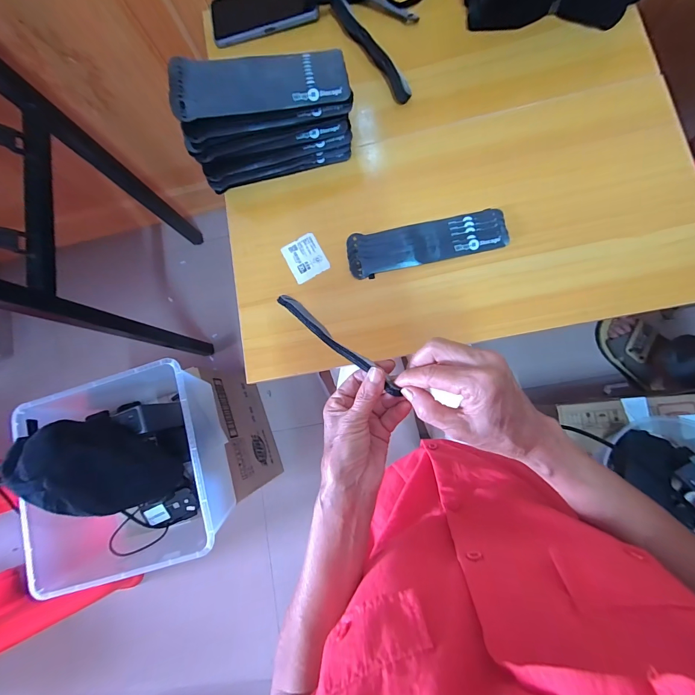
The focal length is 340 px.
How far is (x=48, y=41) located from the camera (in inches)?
21.95

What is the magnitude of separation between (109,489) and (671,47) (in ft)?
4.06

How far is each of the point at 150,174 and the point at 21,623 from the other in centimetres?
103.3

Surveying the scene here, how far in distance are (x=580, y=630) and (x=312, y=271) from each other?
0.41m

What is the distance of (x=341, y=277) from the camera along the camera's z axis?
0.45m

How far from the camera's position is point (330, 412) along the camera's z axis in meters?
0.32

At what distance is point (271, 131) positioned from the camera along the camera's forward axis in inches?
16.70

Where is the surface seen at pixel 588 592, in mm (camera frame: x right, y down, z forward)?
(148, 150, 209)

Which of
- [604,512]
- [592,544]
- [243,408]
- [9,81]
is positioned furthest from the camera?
[243,408]

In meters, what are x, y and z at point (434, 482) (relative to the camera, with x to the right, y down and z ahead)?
(0.099, 0.154, 0.389)

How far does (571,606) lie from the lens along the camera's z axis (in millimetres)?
206

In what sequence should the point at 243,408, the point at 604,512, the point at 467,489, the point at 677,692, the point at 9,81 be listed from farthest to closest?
the point at 243,408 > the point at 9,81 > the point at 467,489 > the point at 604,512 > the point at 677,692

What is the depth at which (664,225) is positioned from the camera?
41.2 centimetres

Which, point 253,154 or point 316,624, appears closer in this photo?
point 316,624

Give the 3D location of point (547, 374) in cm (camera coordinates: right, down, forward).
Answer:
(51.4, 7.0, 87.4)

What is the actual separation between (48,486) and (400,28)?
0.82 metres

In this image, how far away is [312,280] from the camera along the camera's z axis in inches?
17.98

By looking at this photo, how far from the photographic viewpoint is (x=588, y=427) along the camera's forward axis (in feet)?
2.27

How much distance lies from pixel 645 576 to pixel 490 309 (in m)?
0.28

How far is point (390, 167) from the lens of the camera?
1.556ft

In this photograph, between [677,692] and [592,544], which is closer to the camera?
[677,692]

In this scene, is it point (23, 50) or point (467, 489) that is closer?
point (467, 489)

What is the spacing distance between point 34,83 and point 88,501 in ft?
2.35
